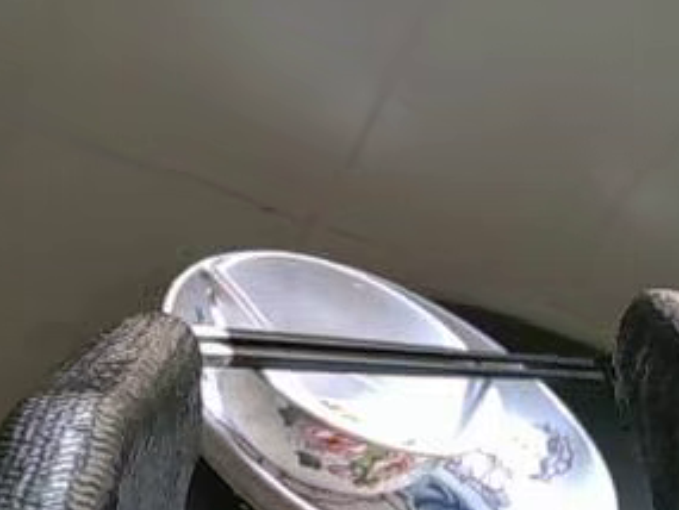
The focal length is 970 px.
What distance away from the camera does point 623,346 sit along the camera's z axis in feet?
0.328

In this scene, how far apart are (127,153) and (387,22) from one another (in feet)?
0.568

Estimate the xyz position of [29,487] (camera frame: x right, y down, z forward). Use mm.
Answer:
(-21, 15, 64)

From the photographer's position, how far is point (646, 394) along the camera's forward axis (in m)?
0.093

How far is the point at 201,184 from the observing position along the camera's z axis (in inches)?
23.58

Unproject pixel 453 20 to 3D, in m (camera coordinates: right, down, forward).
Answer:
(0.067, -0.138, 0.573)

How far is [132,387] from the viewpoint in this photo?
77 millimetres

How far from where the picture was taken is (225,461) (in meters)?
0.360

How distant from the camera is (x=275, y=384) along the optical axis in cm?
35.1

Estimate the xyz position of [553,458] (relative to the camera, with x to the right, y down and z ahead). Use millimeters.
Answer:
(101, 96, 456)

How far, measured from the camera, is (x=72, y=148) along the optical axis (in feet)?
1.886

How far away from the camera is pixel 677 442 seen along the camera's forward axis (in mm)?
85

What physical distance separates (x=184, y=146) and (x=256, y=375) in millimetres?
265

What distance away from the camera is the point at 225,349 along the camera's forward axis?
34.5 cm
